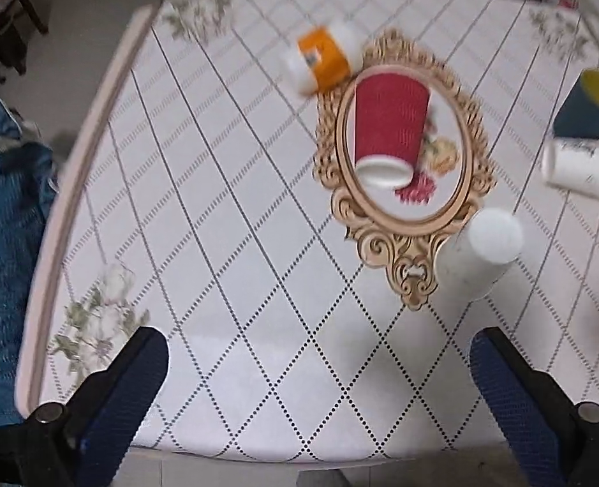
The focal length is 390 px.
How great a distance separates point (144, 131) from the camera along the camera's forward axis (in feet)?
1.633

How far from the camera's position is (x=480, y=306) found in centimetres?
37.6

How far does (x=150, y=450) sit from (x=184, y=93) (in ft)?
1.531

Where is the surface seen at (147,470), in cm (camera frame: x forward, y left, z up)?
(98.5, 46.9, -69.8)

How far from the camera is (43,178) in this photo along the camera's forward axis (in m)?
0.882

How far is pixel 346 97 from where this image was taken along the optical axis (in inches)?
19.23

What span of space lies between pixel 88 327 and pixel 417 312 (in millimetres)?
366

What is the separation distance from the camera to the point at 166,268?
16.57 inches

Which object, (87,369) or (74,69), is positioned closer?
(87,369)

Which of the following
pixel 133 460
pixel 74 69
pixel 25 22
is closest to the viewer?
pixel 133 460

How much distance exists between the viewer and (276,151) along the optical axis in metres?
0.466

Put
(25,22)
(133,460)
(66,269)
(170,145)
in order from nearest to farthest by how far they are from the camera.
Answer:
(66,269) → (170,145) → (133,460) → (25,22)

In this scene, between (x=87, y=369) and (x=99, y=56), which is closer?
(x=87, y=369)

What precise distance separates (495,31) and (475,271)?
46.4cm

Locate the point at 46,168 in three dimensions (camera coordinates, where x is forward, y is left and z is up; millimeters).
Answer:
(895, 694, 193)

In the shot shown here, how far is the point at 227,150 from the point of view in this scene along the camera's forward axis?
1.550 ft

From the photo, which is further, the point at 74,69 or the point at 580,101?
the point at 74,69

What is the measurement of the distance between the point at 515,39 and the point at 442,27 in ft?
0.434

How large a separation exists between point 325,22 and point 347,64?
164 millimetres

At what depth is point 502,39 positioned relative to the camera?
1.705 ft

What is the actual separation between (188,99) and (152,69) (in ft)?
0.363

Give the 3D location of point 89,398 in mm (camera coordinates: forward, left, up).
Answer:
(77, 49, -37)

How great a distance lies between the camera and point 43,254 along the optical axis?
0.440 metres
